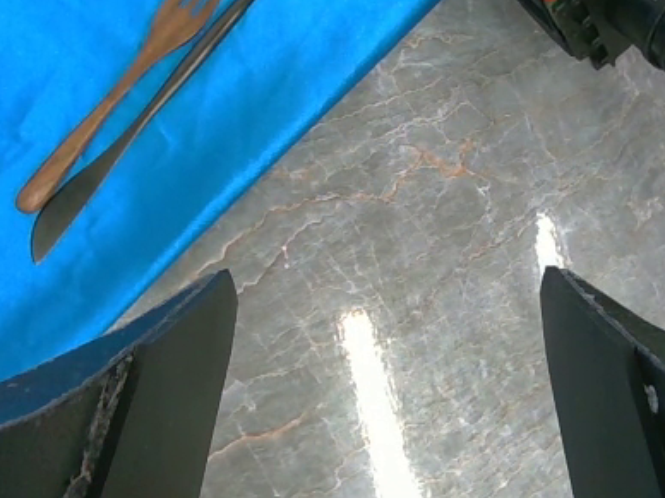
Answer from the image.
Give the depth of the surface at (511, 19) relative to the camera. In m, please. 0.420 m
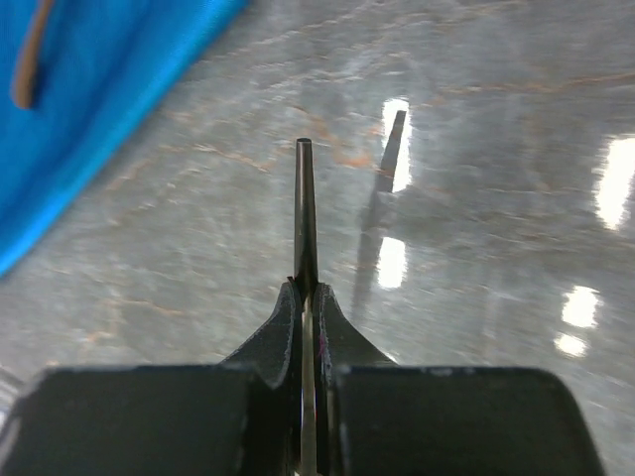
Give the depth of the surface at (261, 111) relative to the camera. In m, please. 0.179 m
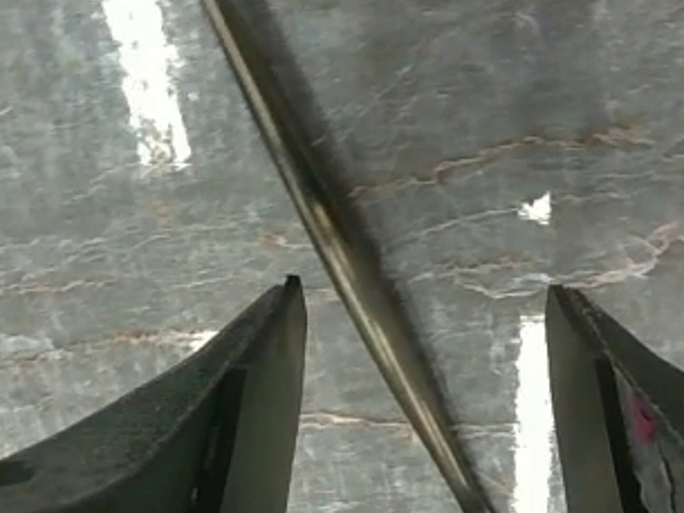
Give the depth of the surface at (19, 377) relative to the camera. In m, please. 0.197 m
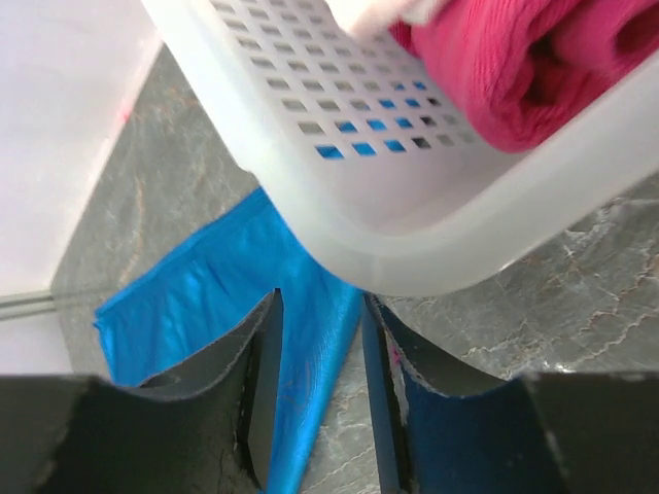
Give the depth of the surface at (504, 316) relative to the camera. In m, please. 0.174 m
